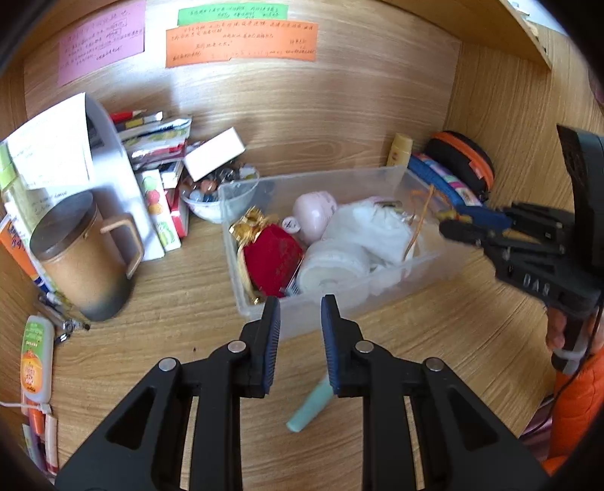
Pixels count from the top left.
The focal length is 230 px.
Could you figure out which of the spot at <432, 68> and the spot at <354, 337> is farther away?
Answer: spot at <432, 68>
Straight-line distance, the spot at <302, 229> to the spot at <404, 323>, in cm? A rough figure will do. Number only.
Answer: 15
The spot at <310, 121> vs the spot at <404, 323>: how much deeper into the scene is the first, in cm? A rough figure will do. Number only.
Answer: 11
